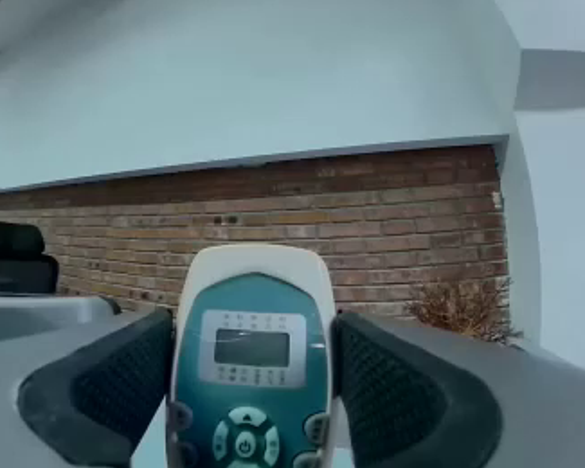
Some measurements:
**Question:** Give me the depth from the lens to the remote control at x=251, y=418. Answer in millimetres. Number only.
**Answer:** 82

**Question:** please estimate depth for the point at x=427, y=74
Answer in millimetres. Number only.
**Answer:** 868

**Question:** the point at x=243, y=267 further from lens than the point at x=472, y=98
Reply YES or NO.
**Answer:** NO

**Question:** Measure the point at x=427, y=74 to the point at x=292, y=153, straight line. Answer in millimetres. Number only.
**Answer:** 598

